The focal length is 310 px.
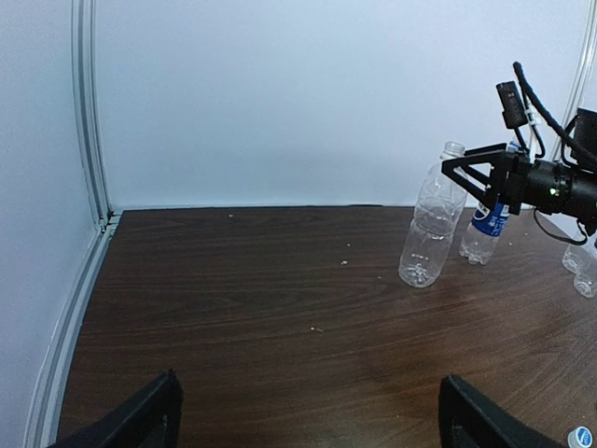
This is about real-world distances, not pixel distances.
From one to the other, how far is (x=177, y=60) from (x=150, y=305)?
0.38m

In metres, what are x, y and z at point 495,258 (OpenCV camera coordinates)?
(0.369, 0.048, 0.536)

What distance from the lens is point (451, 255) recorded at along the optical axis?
1.711 ft

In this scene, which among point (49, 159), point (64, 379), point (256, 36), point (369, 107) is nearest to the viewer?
point (64, 379)

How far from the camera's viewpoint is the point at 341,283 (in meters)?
0.43

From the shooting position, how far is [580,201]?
25.1 cm

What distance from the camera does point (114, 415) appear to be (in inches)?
2.37

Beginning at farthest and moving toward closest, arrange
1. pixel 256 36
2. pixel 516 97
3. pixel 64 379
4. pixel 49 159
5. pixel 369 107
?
pixel 369 107
pixel 256 36
pixel 49 159
pixel 516 97
pixel 64 379

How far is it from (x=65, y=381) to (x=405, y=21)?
28.76 inches

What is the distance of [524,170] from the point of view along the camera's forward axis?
272 mm

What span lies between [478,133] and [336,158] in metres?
0.36

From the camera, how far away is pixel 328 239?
51.2 cm

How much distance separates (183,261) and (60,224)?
0.20 metres

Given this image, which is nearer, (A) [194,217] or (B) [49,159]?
(B) [49,159]

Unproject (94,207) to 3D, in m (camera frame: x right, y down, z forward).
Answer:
(-0.388, -0.048, 0.485)

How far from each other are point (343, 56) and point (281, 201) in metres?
0.30

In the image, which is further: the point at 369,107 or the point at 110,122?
the point at 369,107

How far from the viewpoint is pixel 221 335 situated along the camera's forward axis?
325 millimetres

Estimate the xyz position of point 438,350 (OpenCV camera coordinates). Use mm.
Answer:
(161, 142, 340)

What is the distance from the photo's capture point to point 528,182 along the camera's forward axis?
0.28 m

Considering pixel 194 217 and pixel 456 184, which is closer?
pixel 456 184

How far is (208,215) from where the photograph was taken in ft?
1.73

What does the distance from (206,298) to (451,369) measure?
1.004ft
